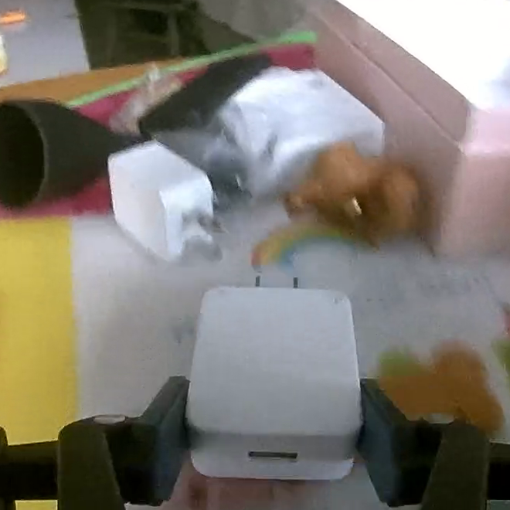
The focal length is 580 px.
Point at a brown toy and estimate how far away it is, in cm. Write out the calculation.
Pixel: (368, 197)
Opposite edges: (309, 175), (421, 213)
Apparent size = √((421 − 309)² + (213 − 175)²) = 118 px
Actual size ≈ 5.0 cm
Distance from the camera = focal length × actual size / apparent size = 580 × 5.0 / 118 = 24.6 cm
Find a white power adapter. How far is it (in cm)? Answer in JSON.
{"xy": [274, 399], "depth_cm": 12.8}
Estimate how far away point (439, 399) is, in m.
0.172
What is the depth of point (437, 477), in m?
0.081
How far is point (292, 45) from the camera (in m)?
0.437
